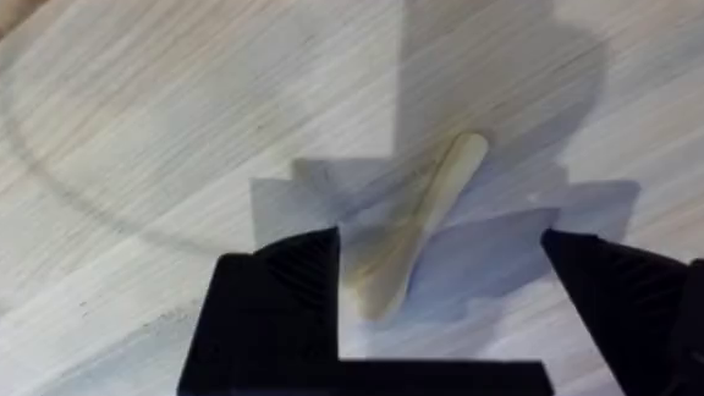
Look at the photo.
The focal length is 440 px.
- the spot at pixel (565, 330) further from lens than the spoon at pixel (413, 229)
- yes
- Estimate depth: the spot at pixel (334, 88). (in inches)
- Around 7.3 inches.
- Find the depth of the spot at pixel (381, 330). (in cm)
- About 24.3 centimeters from the camera.
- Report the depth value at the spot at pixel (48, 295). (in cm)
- I'd say 22.5 centimeters.
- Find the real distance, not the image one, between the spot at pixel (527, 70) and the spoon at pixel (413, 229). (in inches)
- It comes to 3.3 inches.
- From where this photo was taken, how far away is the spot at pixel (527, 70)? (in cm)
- It's roughly 18.5 centimeters from the lens.
